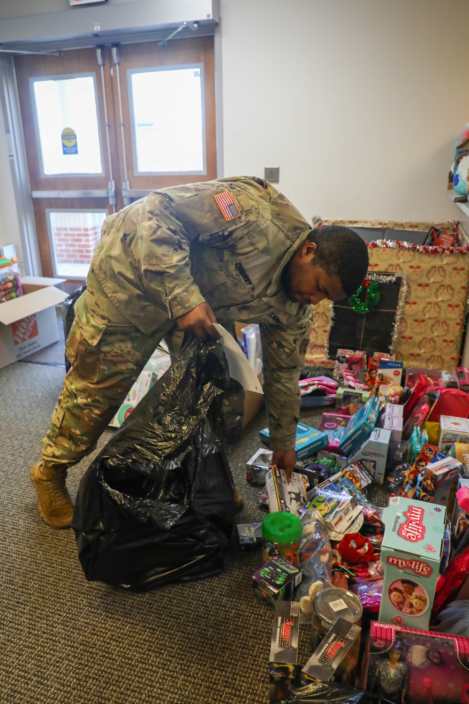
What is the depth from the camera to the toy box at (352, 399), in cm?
228.7
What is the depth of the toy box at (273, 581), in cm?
125.3
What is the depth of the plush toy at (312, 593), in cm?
116.0
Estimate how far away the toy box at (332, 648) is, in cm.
97.1
